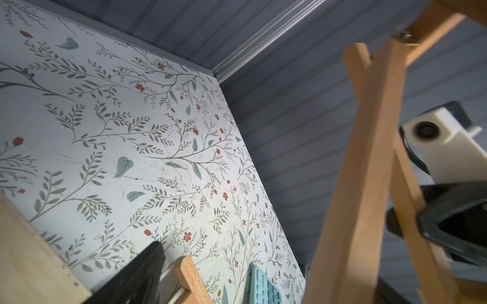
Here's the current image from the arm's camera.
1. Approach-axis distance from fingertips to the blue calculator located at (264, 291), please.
126 millimeters.
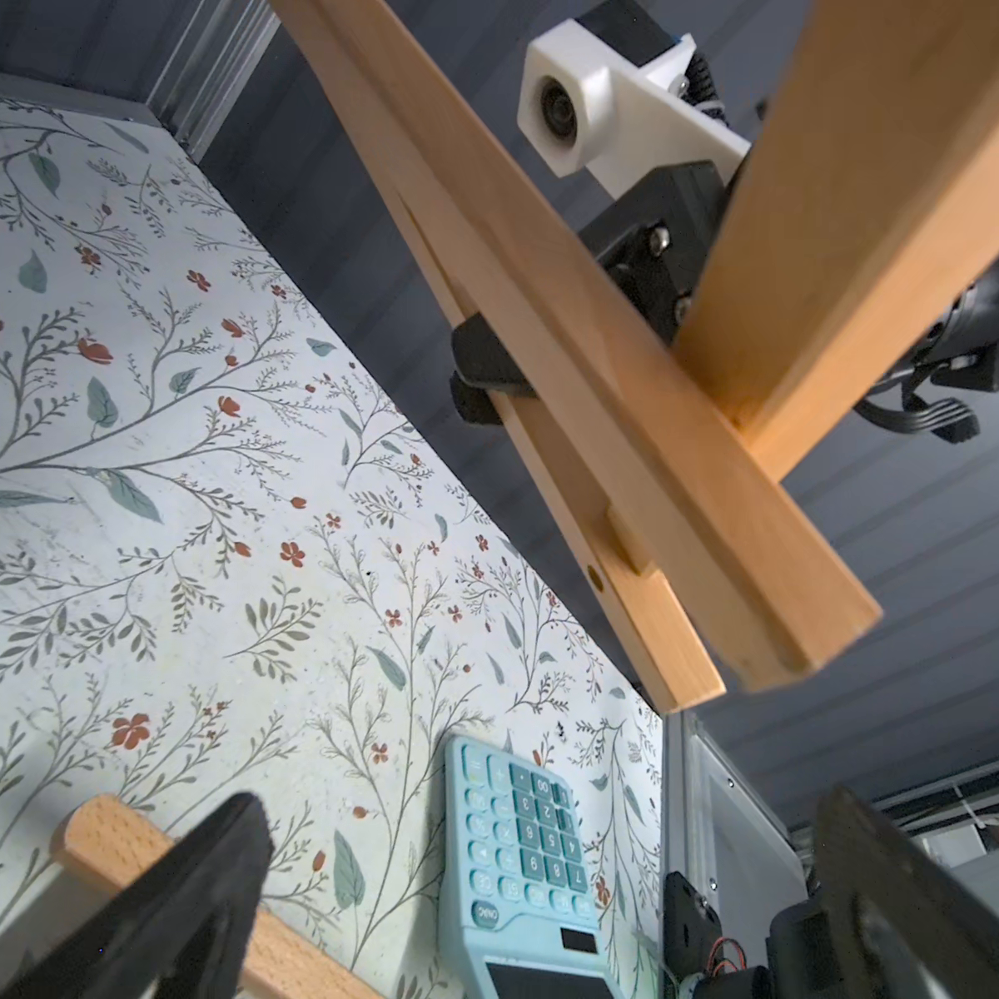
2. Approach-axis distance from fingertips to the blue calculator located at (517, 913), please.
115 millimeters.
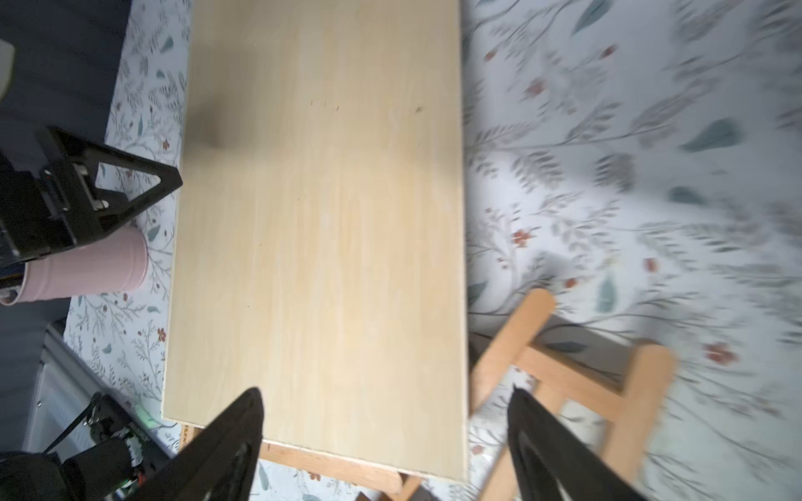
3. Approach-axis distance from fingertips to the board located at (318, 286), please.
140 millimeters.
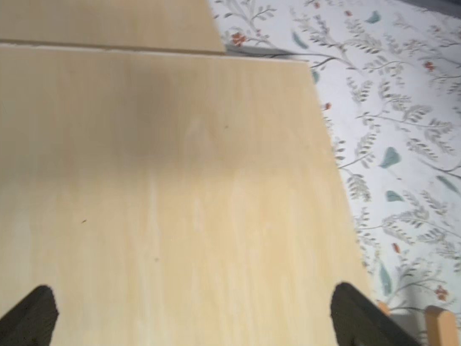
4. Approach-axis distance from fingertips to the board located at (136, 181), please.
105 millimeters.
